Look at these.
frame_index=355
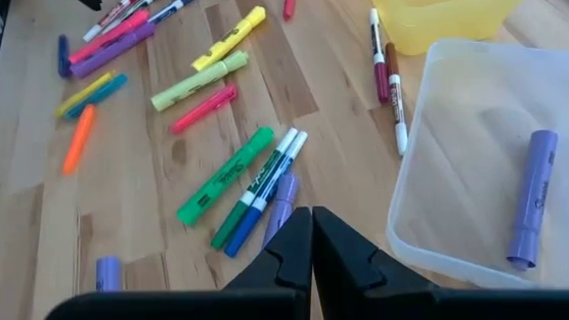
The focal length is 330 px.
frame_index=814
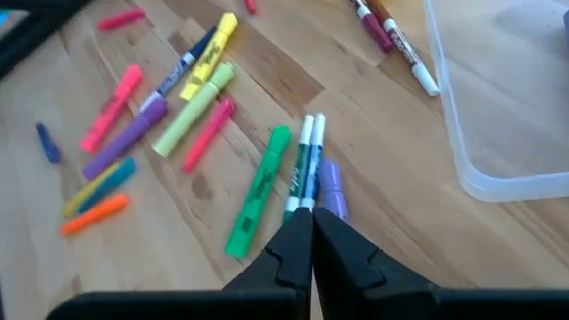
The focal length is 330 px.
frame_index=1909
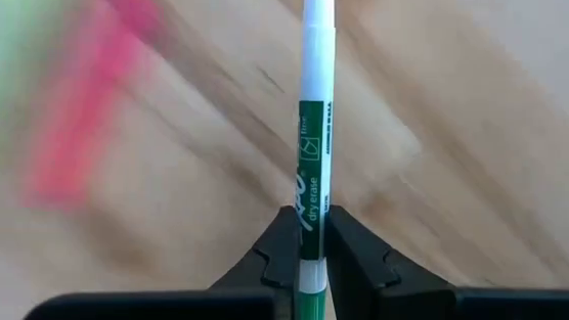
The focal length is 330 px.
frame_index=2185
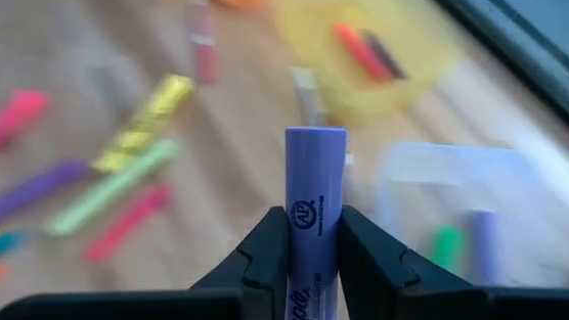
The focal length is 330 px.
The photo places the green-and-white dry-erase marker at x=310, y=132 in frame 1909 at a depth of 9 cm.
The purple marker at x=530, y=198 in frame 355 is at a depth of 25 cm.
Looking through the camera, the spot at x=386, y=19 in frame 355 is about 37 cm away.
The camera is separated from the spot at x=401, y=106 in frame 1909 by 12 cm.
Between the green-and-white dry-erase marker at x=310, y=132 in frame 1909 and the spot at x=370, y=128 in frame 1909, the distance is 4 cm.
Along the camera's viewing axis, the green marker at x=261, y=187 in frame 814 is 28 cm out.
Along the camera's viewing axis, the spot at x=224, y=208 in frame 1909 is 13 cm out.
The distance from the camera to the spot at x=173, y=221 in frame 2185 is 29 cm.
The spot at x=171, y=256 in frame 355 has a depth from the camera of 29 cm.
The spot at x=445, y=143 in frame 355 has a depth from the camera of 30 cm.
